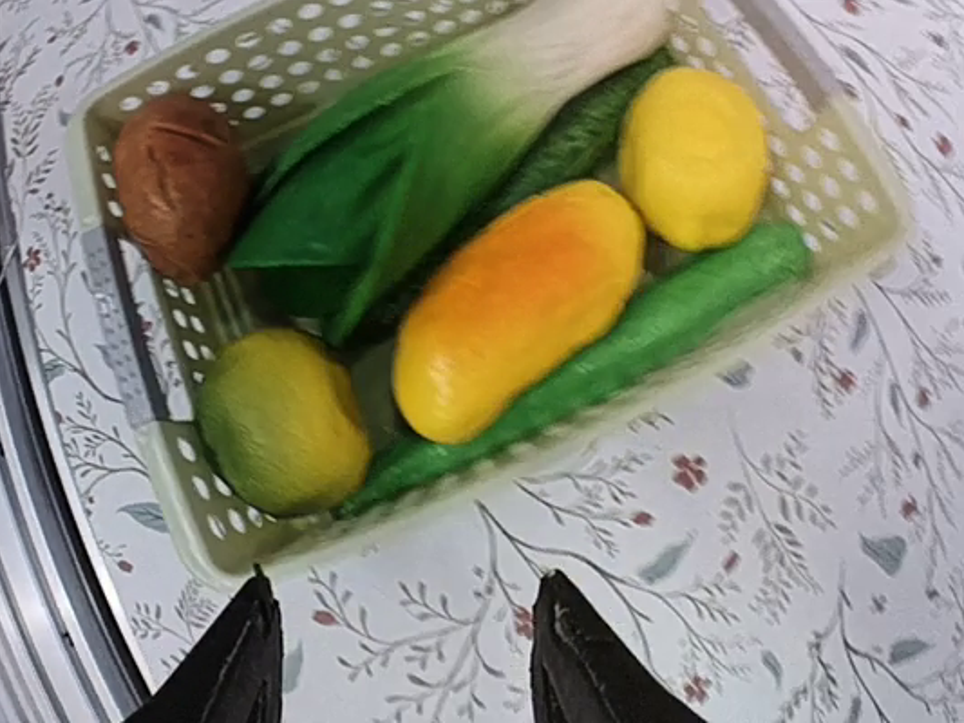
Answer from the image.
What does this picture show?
A basket with holes in its sides holds several fruits and vegetables on a floral-patterned surface, with two dark gripper fingers at the bottom edge.

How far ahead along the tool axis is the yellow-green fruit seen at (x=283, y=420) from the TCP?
101 mm

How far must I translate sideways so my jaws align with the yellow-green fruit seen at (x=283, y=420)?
39 mm left

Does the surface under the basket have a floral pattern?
Yes, it has a pattern of flowers, leaves and stems.

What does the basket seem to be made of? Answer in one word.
Plastic

